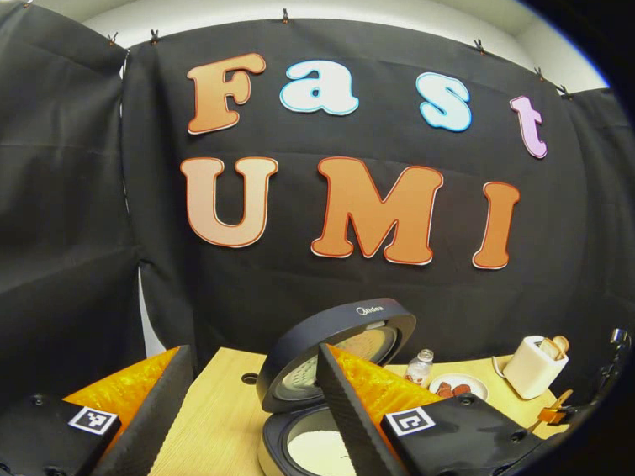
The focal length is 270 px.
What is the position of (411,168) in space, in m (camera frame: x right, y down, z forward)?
(0.276, -0.218, 0.712)

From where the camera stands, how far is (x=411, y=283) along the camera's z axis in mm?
767

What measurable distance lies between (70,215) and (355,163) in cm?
82.4

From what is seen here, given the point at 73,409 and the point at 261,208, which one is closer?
the point at 73,409

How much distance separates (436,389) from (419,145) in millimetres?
783

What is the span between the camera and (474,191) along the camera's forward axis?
0.722 m

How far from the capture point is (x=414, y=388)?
98 millimetres

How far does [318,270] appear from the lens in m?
0.779

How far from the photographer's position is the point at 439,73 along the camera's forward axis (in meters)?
0.671

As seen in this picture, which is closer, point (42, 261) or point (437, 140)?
point (42, 261)

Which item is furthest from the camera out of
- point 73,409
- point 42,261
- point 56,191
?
point 56,191

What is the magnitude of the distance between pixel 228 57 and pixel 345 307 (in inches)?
36.64

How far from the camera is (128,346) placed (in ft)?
2.339

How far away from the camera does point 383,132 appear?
0.707 metres

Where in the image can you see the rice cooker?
(314, 457)

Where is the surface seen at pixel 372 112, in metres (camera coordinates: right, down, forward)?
(0.180, -0.410, 0.700)

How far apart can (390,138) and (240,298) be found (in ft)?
2.397

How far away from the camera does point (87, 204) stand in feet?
1.879
